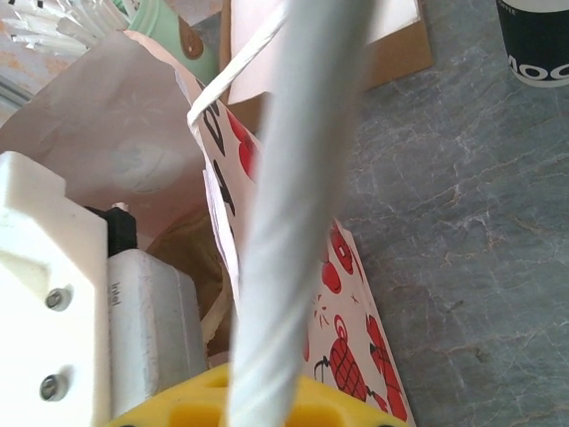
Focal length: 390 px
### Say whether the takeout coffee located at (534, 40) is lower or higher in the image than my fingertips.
In the image, the takeout coffee located at (534, 40) appears higher than the fingertips.

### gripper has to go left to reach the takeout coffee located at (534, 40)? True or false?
false

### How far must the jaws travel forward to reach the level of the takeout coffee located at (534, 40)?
It's 8.7 in.

